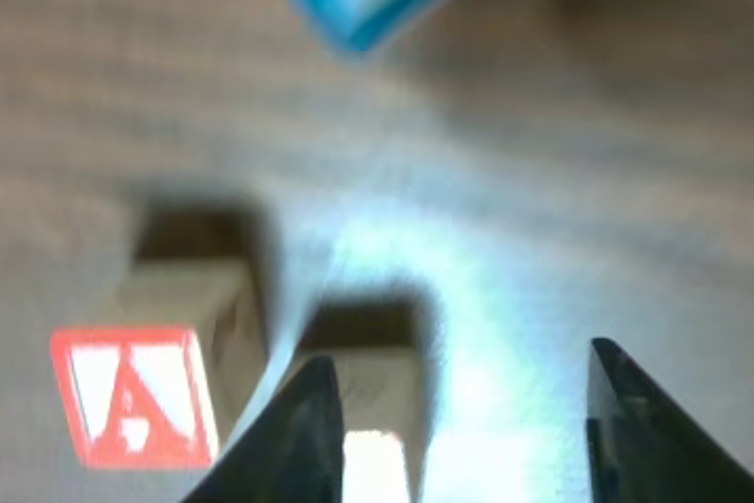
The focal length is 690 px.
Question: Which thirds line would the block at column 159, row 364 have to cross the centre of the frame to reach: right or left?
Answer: right

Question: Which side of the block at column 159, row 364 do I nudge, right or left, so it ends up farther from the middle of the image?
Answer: right

